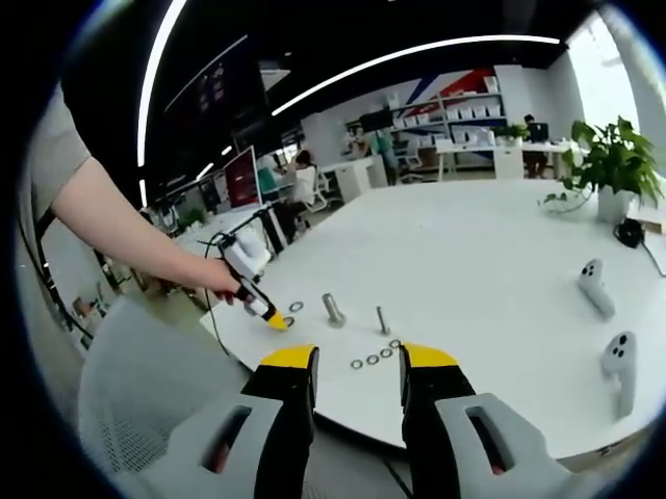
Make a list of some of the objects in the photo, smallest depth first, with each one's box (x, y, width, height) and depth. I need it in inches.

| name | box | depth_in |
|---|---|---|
| metal bolt | [322, 293, 23, 36] | 15.4 |
| green potted plant | [491, 124, 38, 22] | 87.9 |
| green potted plant | [179, 208, 26, 23] | 111.4 |
| white office chair | [396, 141, 29, 42] | 189.4 |

